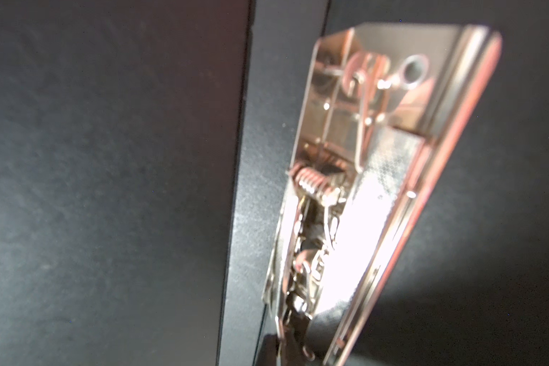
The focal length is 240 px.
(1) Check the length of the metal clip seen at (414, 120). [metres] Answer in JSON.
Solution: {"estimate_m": 0.095}
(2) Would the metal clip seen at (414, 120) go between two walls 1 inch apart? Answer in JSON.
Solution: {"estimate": false}
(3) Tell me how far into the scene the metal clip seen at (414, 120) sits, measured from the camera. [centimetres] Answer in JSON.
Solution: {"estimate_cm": 5.3}
